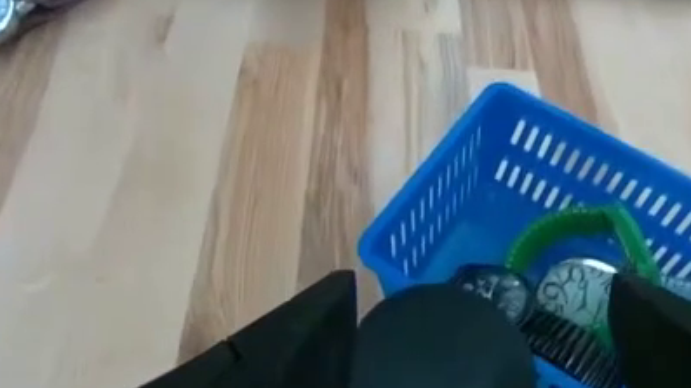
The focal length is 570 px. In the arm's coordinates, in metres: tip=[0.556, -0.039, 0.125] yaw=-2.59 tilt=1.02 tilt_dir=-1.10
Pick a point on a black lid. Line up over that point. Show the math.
Black lid: at (458, 336)
Where the gripper would land: (459, 354)
Offset right in the picture ≈ 0.000 m
Offset up in the picture ≈ 0.004 m
Picture right, in the arm's axes = (cos(yaw), sin(yaw)) = (cos(-2.59), sin(-2.59)) = (-0.852, -0.524)
Picture up, in the arm's axes = (-sin(yaw), cos(yaw)) = (0.524, -0.852)
Move = offset right × picture right + offset up × picture up = 0.000 × (-0.852, -0.524) + 0.004 × (0.524, -0.852) = (0.002, -0.003) m
New position = tip + move = (0.556, -0.039) + (0.002, -0.003) = (0.558, -0.042) m
Length of the move = √(0.002² + (-0.003)²) = 0.004 m
Lined up before the move (within 0.02 m)? 0.004 < 0.02, so yes
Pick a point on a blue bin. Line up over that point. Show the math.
Blue bin: at (521, 162)
Where the gripper would land: (459, 354)
Offset right in the picture ≈ 0.047 m
Offset up in the picture ≈ 0.130 m
Picture right, in the arm's axes = (cos(yaw), sin(yaw)) = (cos(-2.59), sin(-2.59)) = (-0.852, -0.524)
Picture up, in the arm's axes = (-sin(yaw), cos(yaw)) = (0.524, -0.852)
Move = offset right × picture right + offset up × picture up = 0.047 × (-0.852, -0.524) + 0.130 × (0.524, -0.852) = (0.028, -0.135) m
New position = tip + move = (0.556, -0.039) + (0.028, -0.135) = (0.584, -0.174) m
Length of the move = √(0.028² + (-0.135)²) = 0.138 m
Lined up before the move (within 0.02 m)? 0.138 ≥ 0.02, so no
